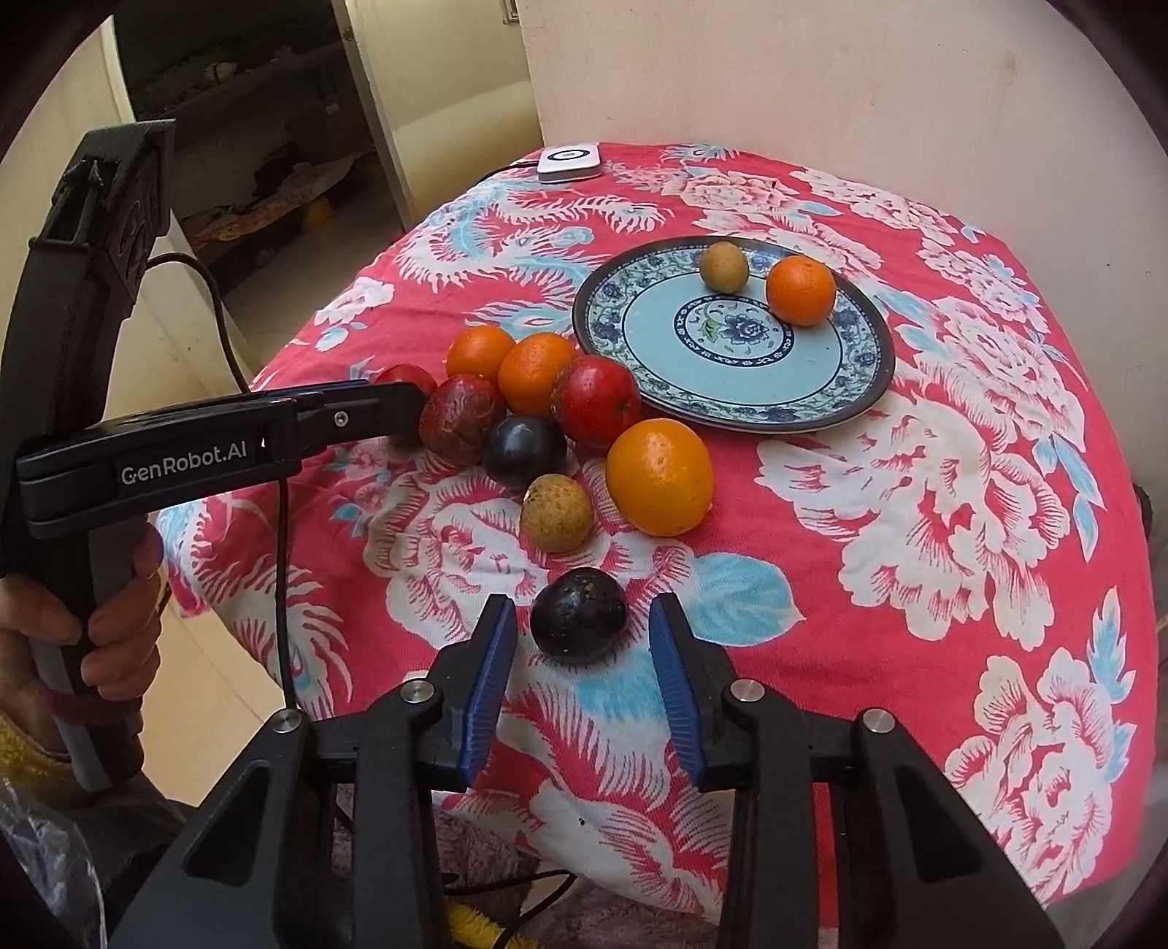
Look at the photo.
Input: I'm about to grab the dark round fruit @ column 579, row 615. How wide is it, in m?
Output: 0.028 metres.
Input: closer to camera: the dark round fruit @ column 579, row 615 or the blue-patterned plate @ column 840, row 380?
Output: The dark round fruit.
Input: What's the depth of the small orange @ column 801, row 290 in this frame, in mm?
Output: 169 millimetres.
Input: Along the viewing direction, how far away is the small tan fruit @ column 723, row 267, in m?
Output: 0.193 metres.
